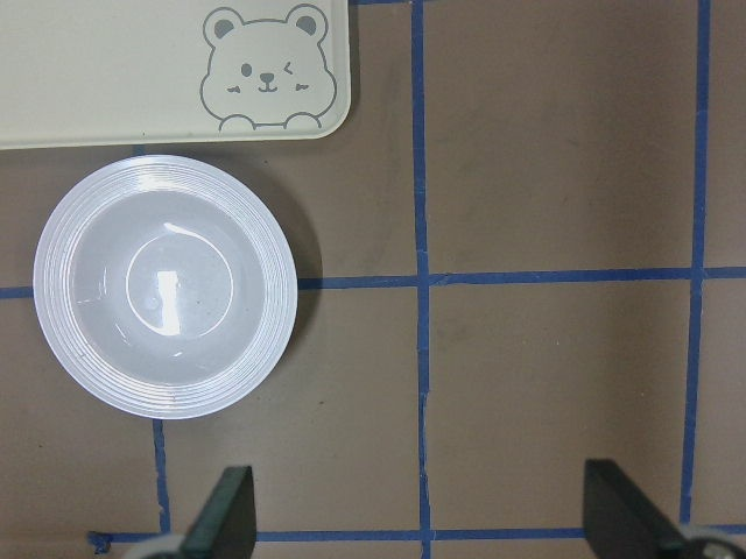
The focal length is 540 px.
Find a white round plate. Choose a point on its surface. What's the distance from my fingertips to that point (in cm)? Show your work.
Where the fingertips would meet: pixel (416, 478), depth ≈ 16.0 cm
White round plate: pixel (167, 284), depth ≈ 47.6 cm
Forward = object depth - fingertip depth = 47.6 - 16.0 = 31.6 cm
Right of the fingertips ≈ -19.9 cm
Down from the fingertips ≈ -5.2 cm
Straight-line distance = √(forward² + right² + down²) = √(31.6² + (-19.9)² + (-5.2)²) = 37.7 cm
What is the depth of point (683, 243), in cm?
46.5
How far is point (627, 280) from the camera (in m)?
0.47
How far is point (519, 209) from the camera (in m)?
0.47
